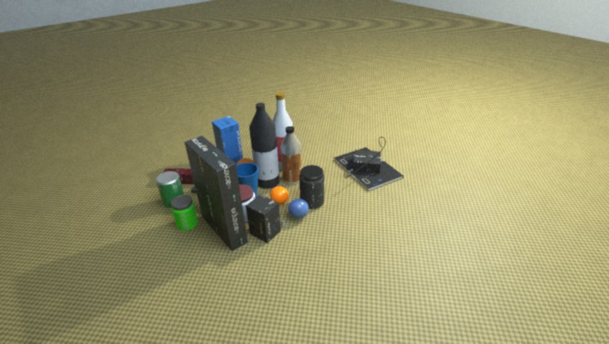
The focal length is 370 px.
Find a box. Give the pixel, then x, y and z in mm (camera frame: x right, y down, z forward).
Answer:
(364, 159), at (224, -47, 1381)

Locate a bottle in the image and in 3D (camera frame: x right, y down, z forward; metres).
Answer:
[291,158], at (-0.046, -0.048, 1.280)

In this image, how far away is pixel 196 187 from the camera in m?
1.133

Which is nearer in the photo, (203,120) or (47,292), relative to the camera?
(47,292)

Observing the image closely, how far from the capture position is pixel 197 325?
902 mm

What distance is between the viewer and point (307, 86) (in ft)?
6.901

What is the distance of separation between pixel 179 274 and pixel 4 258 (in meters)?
0.539

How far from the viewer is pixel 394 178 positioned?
135.4 cm

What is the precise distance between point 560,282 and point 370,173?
653 millimetres

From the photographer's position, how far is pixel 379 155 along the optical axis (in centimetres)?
140.3

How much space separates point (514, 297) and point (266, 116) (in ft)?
2.853

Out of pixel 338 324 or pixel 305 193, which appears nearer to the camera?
pixel 338 324

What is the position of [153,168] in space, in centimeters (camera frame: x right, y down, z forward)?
(-59.6, -1.6, 146.1)

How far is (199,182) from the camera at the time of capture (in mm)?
1086

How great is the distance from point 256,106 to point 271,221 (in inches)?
14.67

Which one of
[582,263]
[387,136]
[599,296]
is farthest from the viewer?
[387,136]

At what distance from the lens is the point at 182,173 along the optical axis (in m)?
1.344

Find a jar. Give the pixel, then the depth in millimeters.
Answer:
(184, 212), 1121 millimeters

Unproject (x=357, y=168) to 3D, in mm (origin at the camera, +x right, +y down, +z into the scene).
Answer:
(197, -15, 1381)

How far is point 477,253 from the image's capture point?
107.0 centimetres
